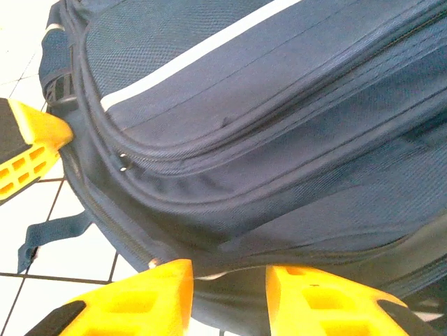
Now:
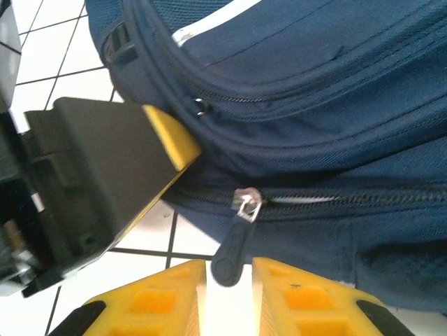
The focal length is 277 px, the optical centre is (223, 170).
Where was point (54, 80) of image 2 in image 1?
hidden
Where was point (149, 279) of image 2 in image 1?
on the gripper
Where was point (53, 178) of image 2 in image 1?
out of view
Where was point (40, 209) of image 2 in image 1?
out of view
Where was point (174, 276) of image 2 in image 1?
on the gripper
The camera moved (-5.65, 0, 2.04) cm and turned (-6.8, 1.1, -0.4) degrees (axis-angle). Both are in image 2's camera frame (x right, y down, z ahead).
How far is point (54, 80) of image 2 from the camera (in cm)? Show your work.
Same point in image 1: hidden, so can't triangulate
Depth by eye ~ 34.2 cm
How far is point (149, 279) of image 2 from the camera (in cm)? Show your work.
Same point in image 1: it moves with the camera, so can't triangulate
Depth by eye ~ 7.5 cm
